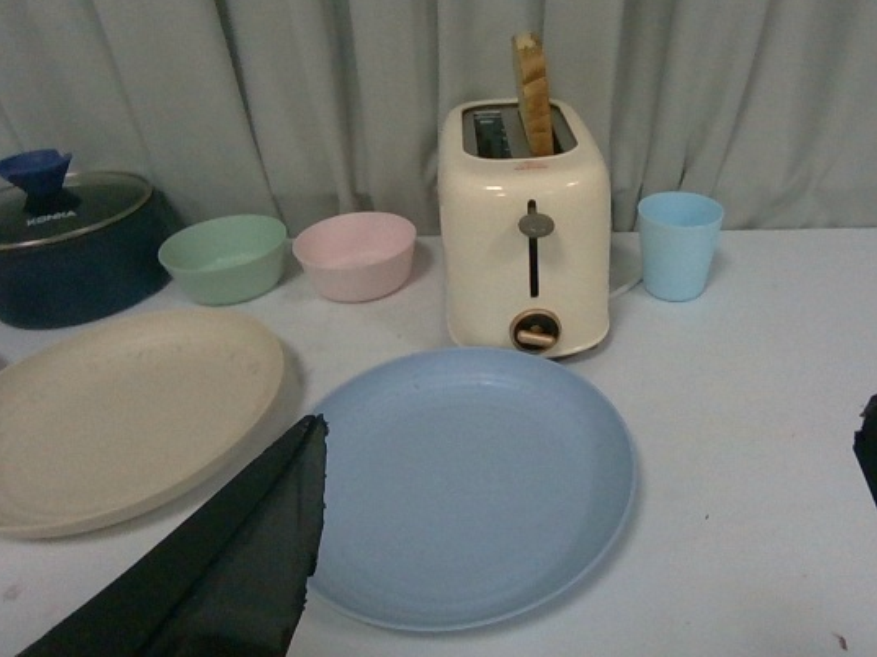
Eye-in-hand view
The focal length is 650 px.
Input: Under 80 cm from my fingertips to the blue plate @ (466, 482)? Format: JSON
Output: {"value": true}
